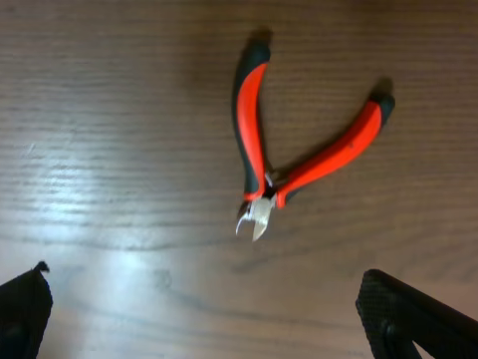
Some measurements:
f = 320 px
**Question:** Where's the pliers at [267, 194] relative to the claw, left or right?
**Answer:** right

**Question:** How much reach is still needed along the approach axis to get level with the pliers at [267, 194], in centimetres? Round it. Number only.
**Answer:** 10

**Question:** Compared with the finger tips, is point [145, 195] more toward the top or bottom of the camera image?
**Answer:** top

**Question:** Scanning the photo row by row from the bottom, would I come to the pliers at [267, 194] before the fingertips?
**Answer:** no

